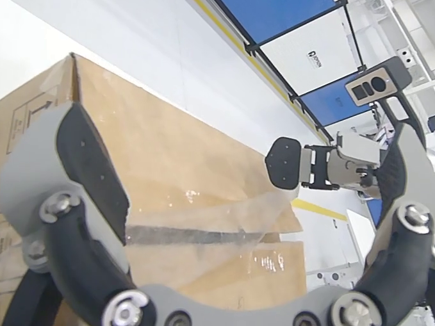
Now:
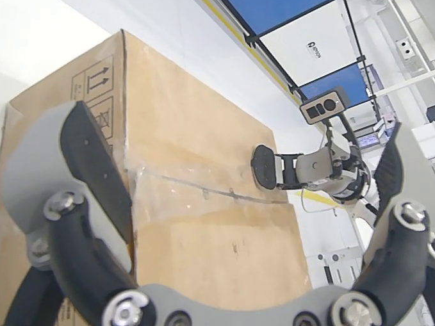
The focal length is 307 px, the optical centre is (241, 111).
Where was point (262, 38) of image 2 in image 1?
[262, 46]
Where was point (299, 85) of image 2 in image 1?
[300, 94]
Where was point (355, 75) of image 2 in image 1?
hidden
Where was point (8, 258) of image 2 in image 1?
out of view
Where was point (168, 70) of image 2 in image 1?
[136, 100]
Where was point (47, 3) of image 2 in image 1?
[13, 16]
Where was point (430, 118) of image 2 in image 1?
[431, 128]
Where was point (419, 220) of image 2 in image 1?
on the gripper
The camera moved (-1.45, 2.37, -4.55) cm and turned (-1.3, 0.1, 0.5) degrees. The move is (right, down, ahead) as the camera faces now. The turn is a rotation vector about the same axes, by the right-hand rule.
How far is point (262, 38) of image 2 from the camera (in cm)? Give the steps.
In image 1: (262, 46)
Lens distortion: small
Without the rotation = (262, 46) rotated by (1.3, -0.1, -0.5) degrees = (261, 39)
Disparity in x = 261 - 262 = -1 px, too small to triangulate
Depth by eye ≈ 340.5 cm
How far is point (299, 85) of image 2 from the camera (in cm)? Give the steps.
In image 1: (300, 94)
Lens distortion: small
Without the rotation = (300, 94) rotated by (1.3, -0.1, -0.5) degrees = (299, 86)
Disparity in y = 86 - 85 = 1 px, too small to triangulate
Depth by eye ≈ 435.7 cm
